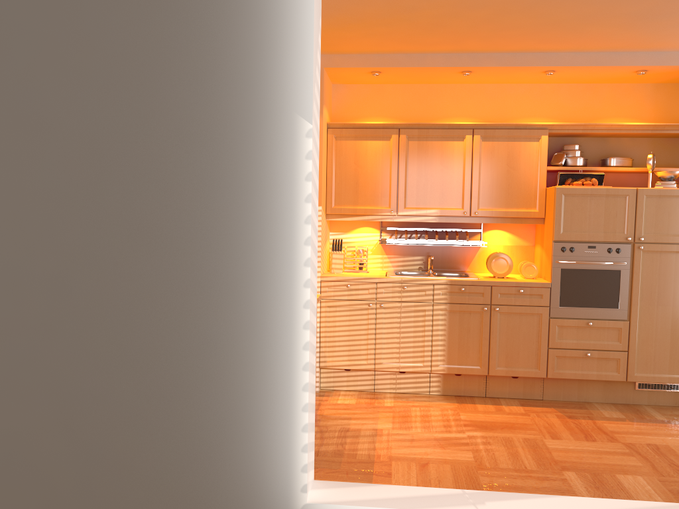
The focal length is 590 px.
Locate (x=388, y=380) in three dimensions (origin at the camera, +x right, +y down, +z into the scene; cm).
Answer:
(41, 103, 482)

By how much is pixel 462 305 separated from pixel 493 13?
2.15 metres

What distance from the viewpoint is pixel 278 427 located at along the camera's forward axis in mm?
1163

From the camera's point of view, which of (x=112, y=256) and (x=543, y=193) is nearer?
(x=112, y=256)

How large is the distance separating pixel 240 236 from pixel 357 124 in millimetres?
3892

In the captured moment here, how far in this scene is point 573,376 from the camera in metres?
4.58

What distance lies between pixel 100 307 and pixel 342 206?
383cm

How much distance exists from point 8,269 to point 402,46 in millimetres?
3694

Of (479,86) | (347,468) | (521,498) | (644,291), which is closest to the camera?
(521,498)

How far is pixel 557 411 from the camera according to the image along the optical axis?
445cm

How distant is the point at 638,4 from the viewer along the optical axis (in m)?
3.39

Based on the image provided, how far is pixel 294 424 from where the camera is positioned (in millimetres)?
1159

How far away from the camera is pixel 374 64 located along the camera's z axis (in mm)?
4569

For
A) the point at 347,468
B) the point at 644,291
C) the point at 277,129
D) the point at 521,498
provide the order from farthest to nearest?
the point at 644,291 > the point at 347,468 > the point at 521,498 > the point at 277,129

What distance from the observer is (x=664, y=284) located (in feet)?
14.7

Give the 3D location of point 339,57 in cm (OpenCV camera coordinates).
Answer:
(0, -153, 459)

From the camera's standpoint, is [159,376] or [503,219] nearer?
[159,376]

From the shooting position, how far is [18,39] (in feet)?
3.80

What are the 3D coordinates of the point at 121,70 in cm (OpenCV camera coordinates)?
(-42, -36, 114)

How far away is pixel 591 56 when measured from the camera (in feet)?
14.5

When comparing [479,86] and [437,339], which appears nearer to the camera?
[437,339]

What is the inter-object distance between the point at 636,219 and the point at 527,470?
7.16ft

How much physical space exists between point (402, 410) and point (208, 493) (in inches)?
133
